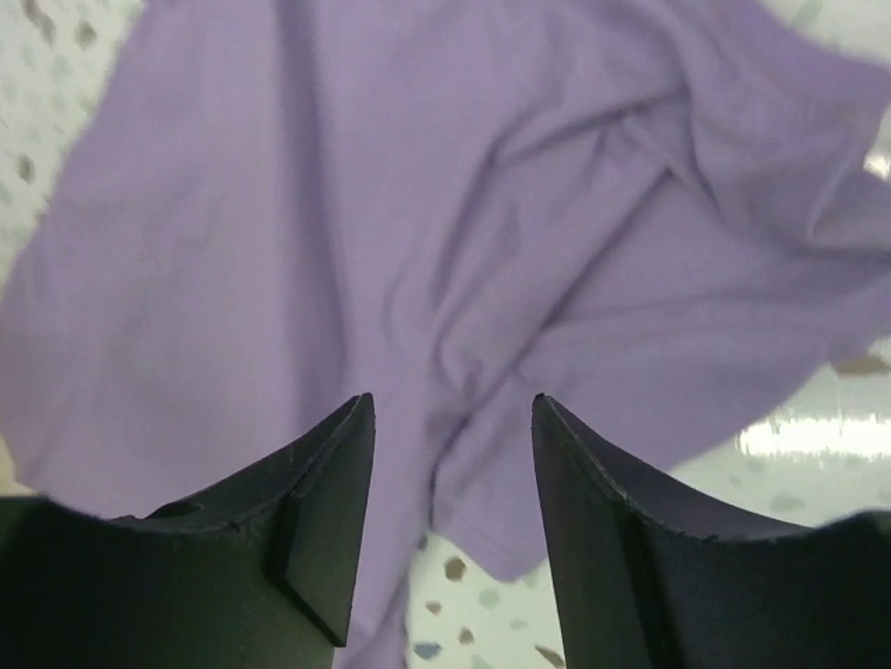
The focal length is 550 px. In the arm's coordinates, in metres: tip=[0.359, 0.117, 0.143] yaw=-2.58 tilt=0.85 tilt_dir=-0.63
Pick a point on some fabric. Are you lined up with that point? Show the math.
Fabric: pixel (455, 209)
Going straight down, the gripper lands at: (559, 352)
Gap right in the picture ≈ -0.055 m
Gap up in the picture ≈ 0.072 m
Picture right, in the arm's axes = (cos(yaw), sin(yaw)) = (cos(-2.58), sin(-2.58)) = (-0.846, -0.533)
Picture up, in the arm's axes = (-sin(yaw), cos(yaw)) = (0.533, -0.846)
Move = gap right × picture right + gap up × picture up = -0.055 × (-0.846, -0.533) + 0.072 × (0.533, -0.846) = (0.085, -0.032) m
Goal = tip + move = (0.359, 0.117) + (0.085, -0.032) = (0.444, 0.085) m
Distance to move = √(0.085² + (-0.032)²) = 0.091 m
Lined up (within 0.02 m)? 0.091 ≥ 0.02, so no
